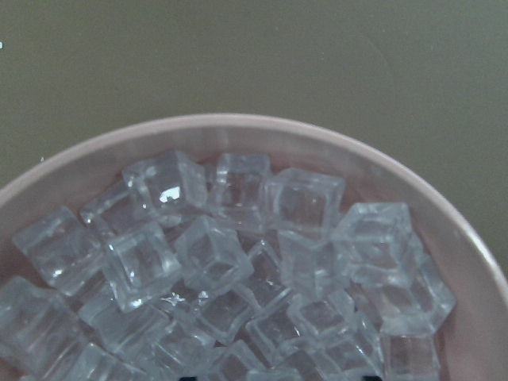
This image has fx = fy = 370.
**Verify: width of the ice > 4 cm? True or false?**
false

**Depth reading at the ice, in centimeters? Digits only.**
14.3

